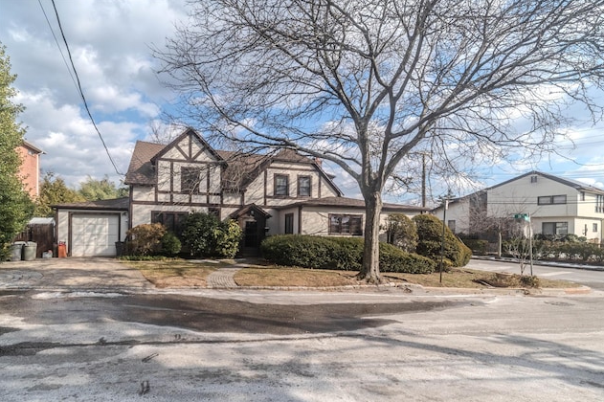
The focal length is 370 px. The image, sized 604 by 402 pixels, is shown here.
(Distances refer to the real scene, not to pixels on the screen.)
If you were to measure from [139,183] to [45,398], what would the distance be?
17.7m

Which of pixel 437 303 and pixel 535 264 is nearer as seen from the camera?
pixel 437 303

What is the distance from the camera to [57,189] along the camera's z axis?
32.1 meters

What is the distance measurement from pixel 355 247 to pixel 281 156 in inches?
353

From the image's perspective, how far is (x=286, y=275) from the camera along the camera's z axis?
45.0 ft

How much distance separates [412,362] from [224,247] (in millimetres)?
15596

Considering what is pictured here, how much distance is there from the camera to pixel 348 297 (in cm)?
1121

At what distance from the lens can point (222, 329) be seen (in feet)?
22.1

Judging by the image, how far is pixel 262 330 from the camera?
6.77 m

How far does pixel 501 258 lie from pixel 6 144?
1294 inches

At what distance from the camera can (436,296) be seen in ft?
40.0

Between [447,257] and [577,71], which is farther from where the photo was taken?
[447,257]

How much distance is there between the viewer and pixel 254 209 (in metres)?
21.7

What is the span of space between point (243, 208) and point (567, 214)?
3451cm

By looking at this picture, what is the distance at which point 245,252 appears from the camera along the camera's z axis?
21.5 meters

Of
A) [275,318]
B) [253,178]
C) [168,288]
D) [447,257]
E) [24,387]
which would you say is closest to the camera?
[24,387]

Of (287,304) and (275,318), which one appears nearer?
(275,318)

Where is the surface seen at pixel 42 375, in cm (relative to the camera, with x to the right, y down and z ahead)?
(-308, 207, 437)

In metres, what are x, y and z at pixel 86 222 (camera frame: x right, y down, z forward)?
(-11.77, 1.17, 20.08)

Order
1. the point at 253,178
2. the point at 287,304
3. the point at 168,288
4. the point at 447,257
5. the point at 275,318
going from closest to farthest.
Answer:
the point at 275,318 → the point at 287,304 → the point at 168,288 → the point at 447,257 → the point at 253,178

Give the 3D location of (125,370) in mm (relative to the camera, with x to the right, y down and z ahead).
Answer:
(-2173, 2095, 4538)

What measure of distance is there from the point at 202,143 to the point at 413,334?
57.6 ft

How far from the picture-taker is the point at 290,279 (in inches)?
509
